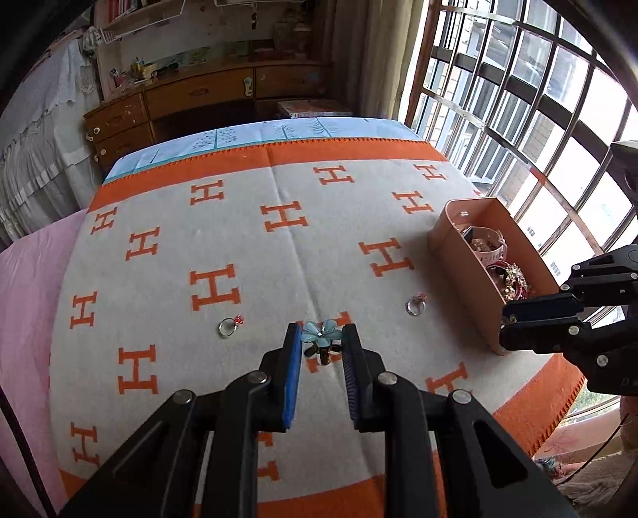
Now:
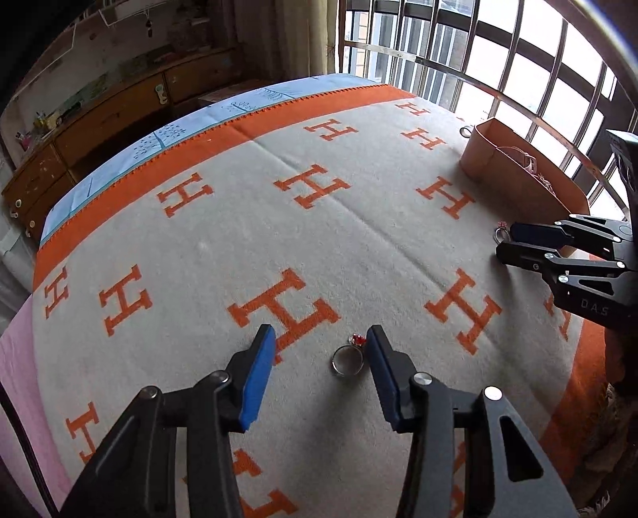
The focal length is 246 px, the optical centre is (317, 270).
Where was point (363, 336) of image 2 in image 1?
[245, 319]
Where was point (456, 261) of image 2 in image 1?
[348, 306]
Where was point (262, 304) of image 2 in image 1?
[207, 277]
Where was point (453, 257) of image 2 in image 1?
[348, 302]
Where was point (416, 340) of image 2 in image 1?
[275, 340]
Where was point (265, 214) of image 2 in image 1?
[242, 226]
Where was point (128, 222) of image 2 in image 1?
[167, 197]
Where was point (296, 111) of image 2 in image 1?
[322, 150]
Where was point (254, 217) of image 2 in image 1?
[234, 226]
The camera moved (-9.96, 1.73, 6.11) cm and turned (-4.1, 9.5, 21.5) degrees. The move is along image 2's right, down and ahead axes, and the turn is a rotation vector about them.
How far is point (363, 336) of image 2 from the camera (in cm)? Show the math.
Same point in image 1: (245, 319)
Lens distortion: small
Without the rotation = (245, 319) rotated by (4.1, -9.5, -21.5) degrees = (222, 335)
Disparity in x = 222 - 363 = -141 px
Pixels from centre = 222 - 317 = -95 px
Depth = (focal length * move right - pixels from centre * move ahead) / disparity = (246 * (-9.96) - (-95) * 6.11) / (-141) = (-2450.16 - (-580.45)) / (-141) = -1869.71 / (-141) = 13.3 cm
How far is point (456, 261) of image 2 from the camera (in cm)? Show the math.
Same point in image 1: (348, 306)
Lens distortion: too large to triangulate
Depth ~ 15.5 cm
